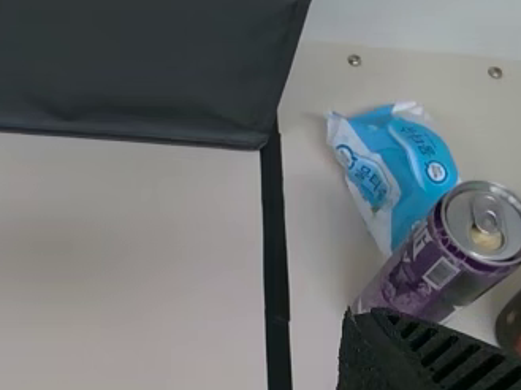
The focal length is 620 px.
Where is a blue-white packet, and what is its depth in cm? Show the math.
Location: (398, 162)
Endpoints: (350, 188), (442, 142)
Size in the image = √((442 − 350)² + (188 − 142)²) = 103 px
Actual size ≈ 7.8 cm
Depth = focal length × actual size / size in the image = 620 × 7.8 / 103 = 47.0 cm
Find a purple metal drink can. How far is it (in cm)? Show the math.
Location: (475, 237)
Endpoints: (412, 230), (479, 297)
Size in the image = √((479 − 412)² + (297 − 230)²) = 95 px
Actual size ≈ 5.4 cm
Depth = focal length × actual size / size in the image = 620 × 5.4 / 95 = 35.2 cm
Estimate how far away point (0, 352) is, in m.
0.45
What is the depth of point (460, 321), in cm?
48.2
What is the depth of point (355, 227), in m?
0.51
